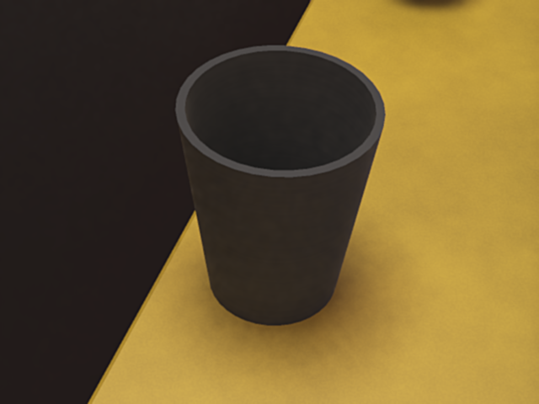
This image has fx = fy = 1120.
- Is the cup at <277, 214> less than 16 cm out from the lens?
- Nope
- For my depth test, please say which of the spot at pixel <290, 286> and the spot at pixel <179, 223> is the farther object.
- The spot at pixel <179, 223>
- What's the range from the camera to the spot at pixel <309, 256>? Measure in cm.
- 37.9 cm
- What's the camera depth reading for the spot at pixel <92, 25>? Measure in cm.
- 110.2 cm
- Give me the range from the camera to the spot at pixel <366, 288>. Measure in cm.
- 42.3 cm
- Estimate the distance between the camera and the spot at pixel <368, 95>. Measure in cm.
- 37.8 cm
